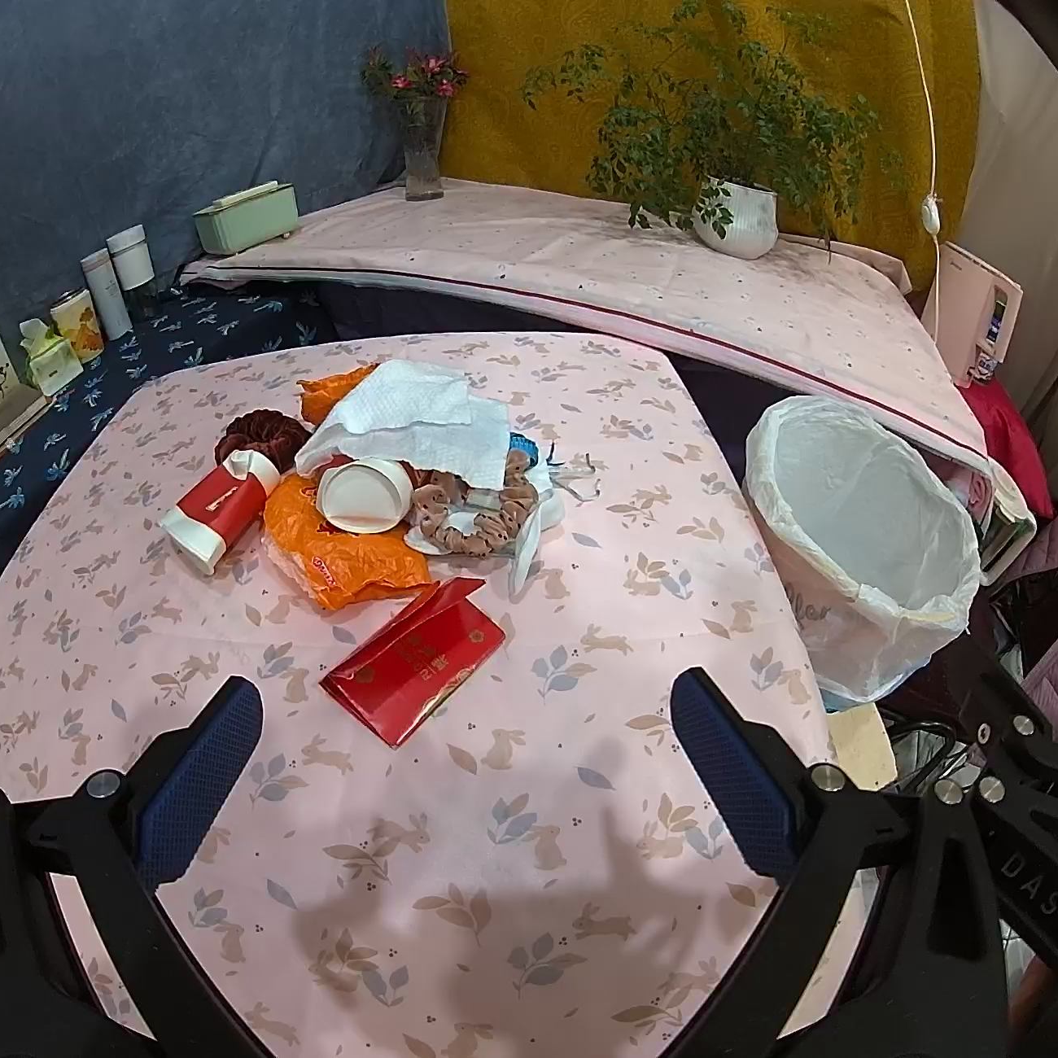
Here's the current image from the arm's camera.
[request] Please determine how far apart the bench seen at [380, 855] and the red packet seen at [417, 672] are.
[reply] 10.0 centimetres
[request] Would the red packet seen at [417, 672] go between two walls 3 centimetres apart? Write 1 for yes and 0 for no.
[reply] 0
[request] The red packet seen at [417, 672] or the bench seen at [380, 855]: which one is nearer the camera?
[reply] the bench
